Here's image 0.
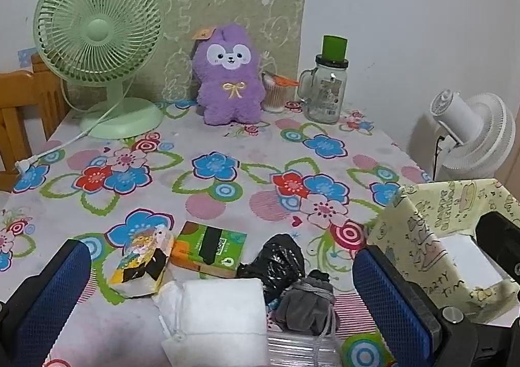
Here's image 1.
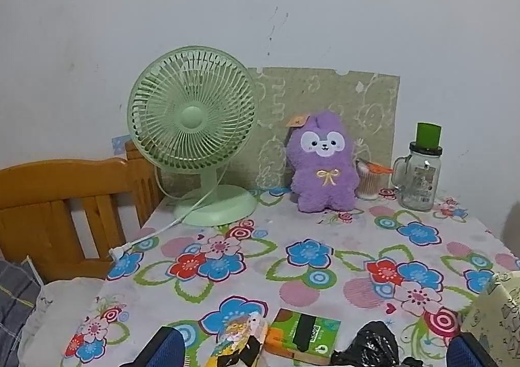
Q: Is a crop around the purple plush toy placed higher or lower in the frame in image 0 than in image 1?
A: higher
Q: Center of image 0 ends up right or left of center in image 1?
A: right
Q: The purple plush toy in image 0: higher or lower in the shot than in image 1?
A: higher
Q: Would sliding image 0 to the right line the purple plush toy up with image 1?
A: yes
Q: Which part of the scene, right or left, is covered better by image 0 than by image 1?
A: right
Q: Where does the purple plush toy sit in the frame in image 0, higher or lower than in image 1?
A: higher
